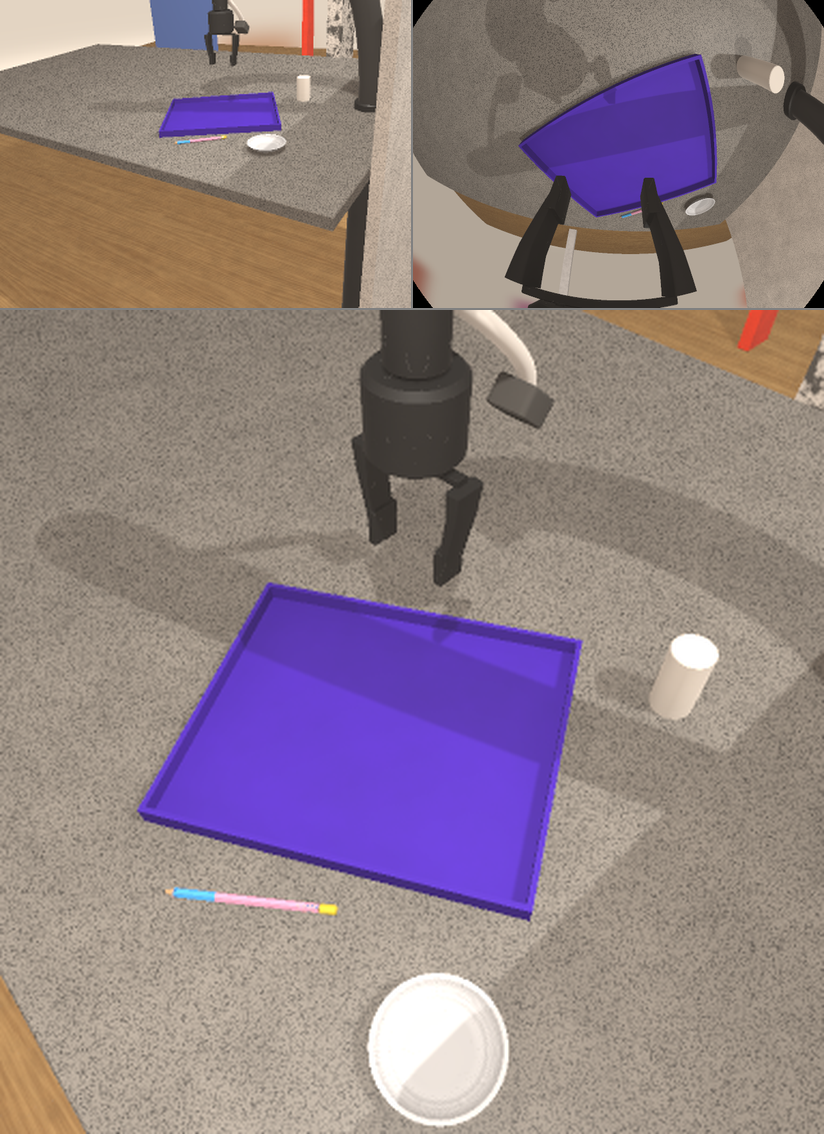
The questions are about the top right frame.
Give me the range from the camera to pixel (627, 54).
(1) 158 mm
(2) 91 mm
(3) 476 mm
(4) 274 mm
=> (1)
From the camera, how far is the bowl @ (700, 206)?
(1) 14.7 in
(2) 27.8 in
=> (1)
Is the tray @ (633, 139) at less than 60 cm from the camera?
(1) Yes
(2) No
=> (1)
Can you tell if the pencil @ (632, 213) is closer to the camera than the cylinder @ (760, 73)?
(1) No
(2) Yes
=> (1)
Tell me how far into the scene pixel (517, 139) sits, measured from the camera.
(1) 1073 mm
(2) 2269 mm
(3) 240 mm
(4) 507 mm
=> (3)
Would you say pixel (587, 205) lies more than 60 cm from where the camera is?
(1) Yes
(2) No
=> (2)
